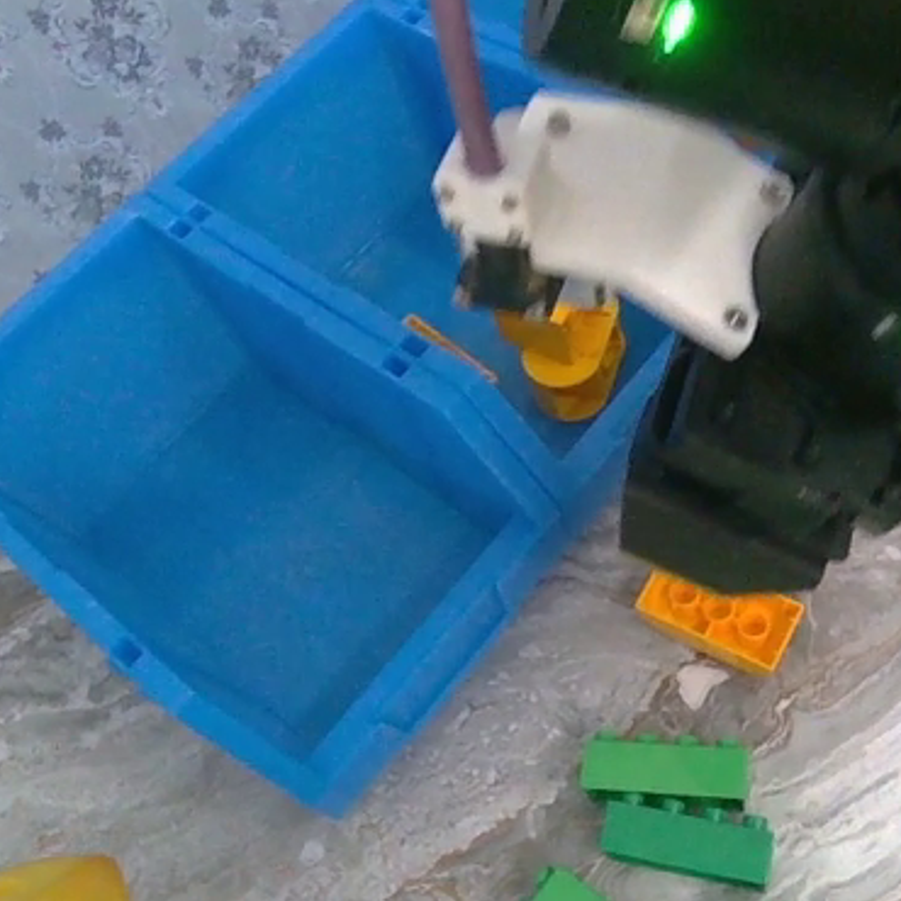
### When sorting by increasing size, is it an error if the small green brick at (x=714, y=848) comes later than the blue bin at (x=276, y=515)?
yes

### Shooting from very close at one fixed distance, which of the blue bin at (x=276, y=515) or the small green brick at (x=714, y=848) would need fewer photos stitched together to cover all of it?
the small green brick

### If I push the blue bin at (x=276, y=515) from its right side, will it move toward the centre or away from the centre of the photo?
away from the centre

